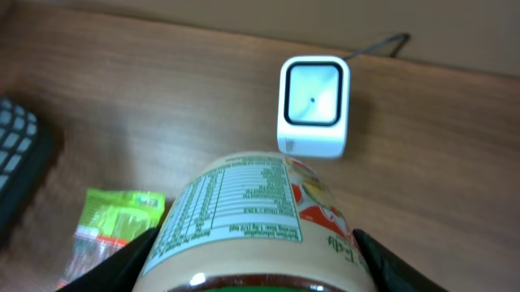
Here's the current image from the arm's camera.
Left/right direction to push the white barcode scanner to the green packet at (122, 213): left.
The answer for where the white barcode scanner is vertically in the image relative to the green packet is up.
